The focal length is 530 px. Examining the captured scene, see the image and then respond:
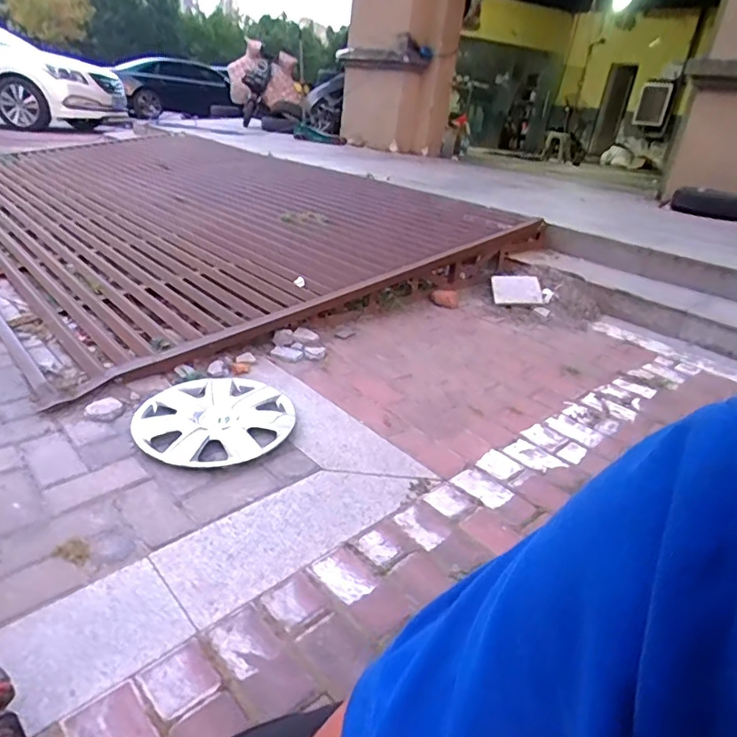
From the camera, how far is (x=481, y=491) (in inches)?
47.41

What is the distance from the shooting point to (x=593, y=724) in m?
0.152

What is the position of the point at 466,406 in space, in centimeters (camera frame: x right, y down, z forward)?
(28.1, 10.8, 152.4)

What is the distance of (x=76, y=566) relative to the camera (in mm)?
926

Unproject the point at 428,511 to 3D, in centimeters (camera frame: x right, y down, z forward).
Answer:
(12.6, 29.9, 111.7)

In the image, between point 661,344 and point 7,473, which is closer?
point 7,473

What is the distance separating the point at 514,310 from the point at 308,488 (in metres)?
1.406

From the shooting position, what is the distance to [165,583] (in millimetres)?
908

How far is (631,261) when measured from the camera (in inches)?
101.52

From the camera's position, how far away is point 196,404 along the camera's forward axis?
1337 mm

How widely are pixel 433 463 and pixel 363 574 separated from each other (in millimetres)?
401

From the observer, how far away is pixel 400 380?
5.234 ft

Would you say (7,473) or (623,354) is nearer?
(7,473)

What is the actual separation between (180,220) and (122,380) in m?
1.405

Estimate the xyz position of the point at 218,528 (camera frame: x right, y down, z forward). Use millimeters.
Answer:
(-289, 309, 1027)

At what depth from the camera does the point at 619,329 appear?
227.6cm

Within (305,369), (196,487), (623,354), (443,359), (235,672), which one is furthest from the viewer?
(623,354)

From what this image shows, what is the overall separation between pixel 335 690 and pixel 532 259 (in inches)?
87.67

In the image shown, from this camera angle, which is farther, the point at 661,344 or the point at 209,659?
the point at 661,344

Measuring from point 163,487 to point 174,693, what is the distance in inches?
17.59

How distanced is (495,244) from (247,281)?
1.241 m

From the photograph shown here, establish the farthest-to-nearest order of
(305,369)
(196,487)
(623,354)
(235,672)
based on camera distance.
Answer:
(623,354) > (305,369) > (196,487) > (235,672)

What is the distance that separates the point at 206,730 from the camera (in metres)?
0.704
